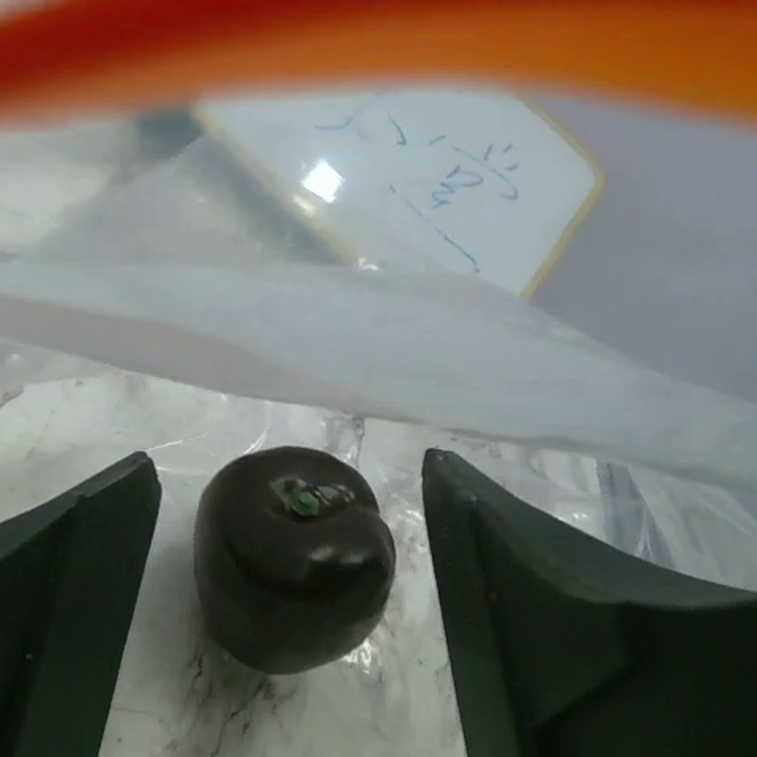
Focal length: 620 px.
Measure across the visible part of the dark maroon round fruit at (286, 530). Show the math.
Actual span ~ 5.7 cm
Edges: (266, 449), (320, 665)
Span in the image = sqrt((320 - 266)**2 + (665 - 449)**2) = 223 px
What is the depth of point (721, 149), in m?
0.435
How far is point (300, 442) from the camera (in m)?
0.275
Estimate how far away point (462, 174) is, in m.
0.402
